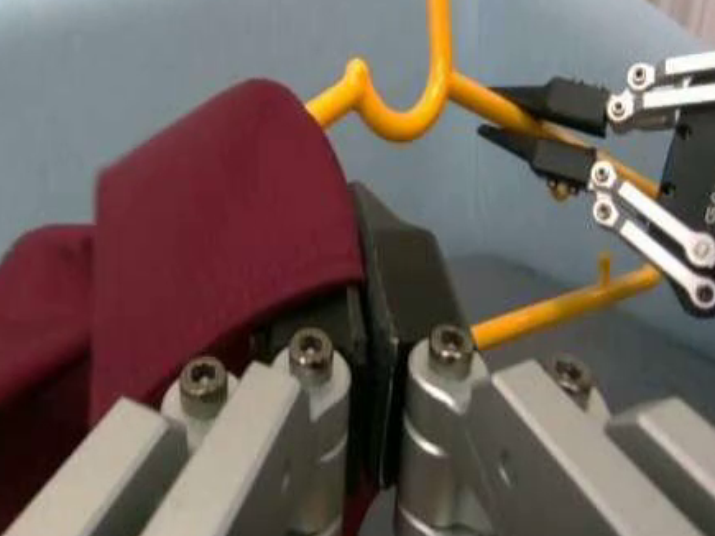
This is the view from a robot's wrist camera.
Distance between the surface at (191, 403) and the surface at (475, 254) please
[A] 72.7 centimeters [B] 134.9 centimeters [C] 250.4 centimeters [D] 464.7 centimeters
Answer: [A]
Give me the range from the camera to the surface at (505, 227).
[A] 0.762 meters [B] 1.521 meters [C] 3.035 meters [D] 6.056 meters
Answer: [A]
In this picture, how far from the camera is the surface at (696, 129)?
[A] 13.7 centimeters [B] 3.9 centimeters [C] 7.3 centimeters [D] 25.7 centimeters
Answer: [D]
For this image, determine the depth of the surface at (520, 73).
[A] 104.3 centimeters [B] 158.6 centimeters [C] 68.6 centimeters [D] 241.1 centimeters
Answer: [C]
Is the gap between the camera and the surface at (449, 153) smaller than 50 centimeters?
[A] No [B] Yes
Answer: [A]
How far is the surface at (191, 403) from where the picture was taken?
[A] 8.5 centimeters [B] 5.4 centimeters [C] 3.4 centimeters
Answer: [A]
